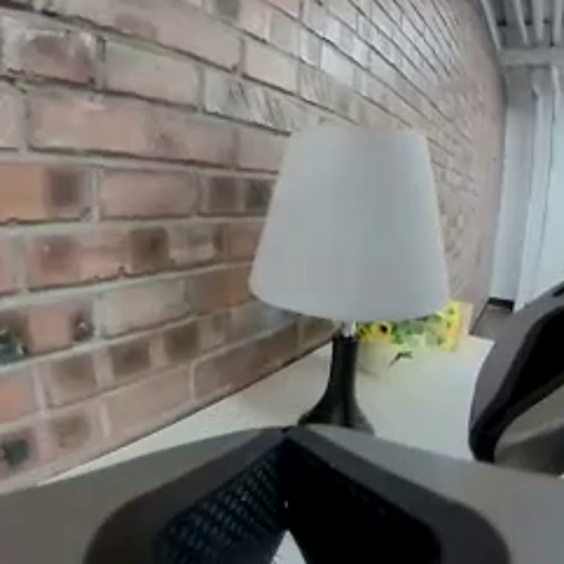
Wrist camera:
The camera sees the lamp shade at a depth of 0.29m.
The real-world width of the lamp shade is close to 0.16m.
